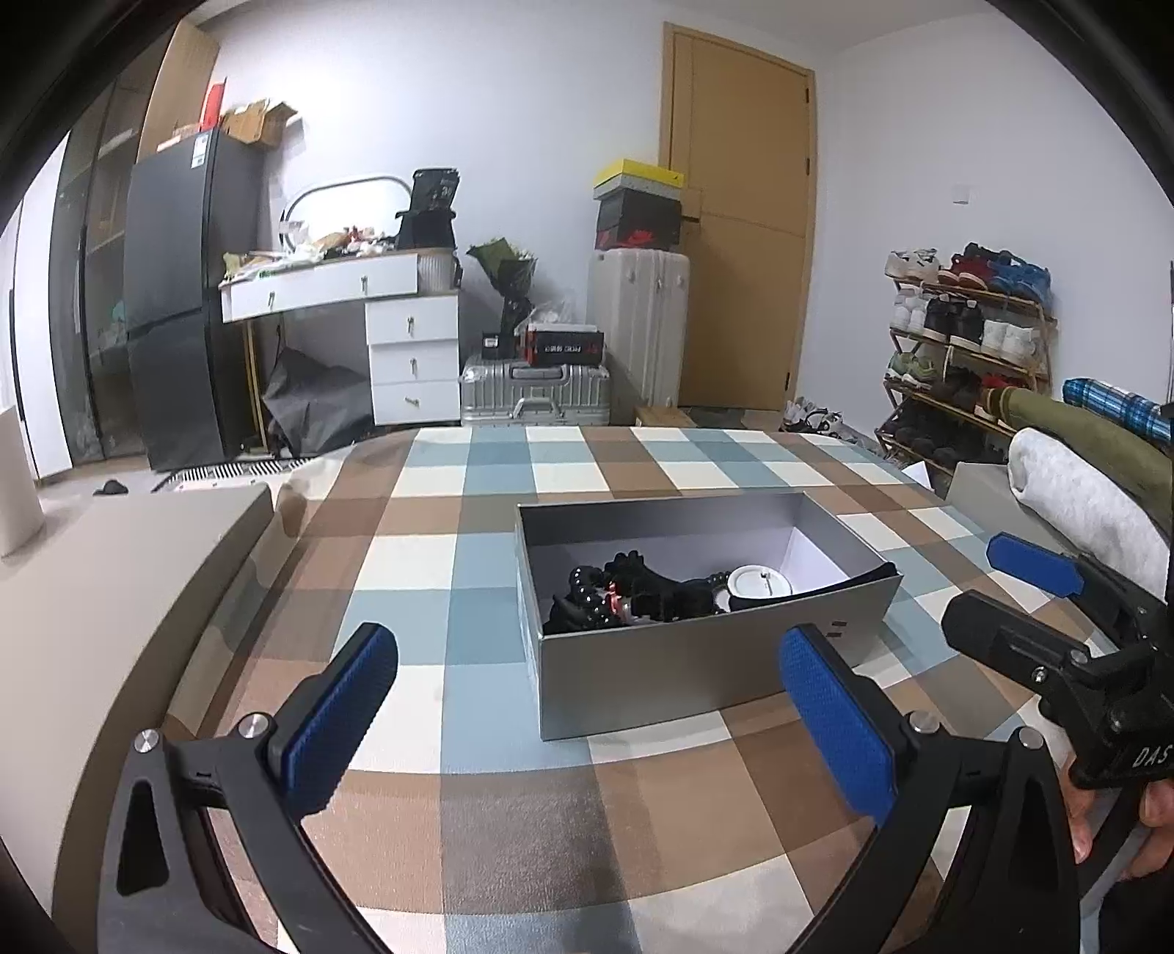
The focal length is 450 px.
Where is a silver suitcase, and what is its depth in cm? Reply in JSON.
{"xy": [499, 392], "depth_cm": 137.4}
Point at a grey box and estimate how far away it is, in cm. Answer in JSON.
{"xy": [605, 680], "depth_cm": 16.5}
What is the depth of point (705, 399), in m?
2.283
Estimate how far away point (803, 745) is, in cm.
17.4
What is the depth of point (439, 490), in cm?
38.5
